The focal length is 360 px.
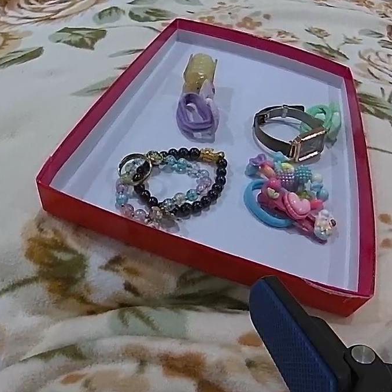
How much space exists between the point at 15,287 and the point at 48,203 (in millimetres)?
60

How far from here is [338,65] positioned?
0.375 m

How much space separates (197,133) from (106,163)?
3.24 inches

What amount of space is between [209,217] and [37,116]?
0.628 ft

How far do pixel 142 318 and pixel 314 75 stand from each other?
0.331 meters

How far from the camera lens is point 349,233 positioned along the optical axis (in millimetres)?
247

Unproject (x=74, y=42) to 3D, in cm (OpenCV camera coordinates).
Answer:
(-15.0, -20.0, 41.5)

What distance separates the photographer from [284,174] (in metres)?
0.258

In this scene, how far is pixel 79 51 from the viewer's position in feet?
1.309

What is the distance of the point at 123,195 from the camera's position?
233 mm

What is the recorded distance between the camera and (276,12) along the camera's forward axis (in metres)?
0.495

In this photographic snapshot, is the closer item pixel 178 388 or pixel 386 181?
pixel 178 388

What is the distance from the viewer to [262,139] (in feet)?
0.955

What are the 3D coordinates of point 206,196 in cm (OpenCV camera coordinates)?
(0.7, 0.0, 24.4)

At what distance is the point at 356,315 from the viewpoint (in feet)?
0.669

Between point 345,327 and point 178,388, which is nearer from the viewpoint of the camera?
point 178,388

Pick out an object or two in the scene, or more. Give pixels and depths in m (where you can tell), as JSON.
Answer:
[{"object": "watch", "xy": [291, 135]}, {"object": "shallow red box", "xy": [363, 185], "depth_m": 0.256}, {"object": "purple clip", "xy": [197, 117], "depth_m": 0.306}, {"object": "yellow clip", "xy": [200, 67], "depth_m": 0.309}]

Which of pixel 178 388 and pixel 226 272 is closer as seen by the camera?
pixel 178 388
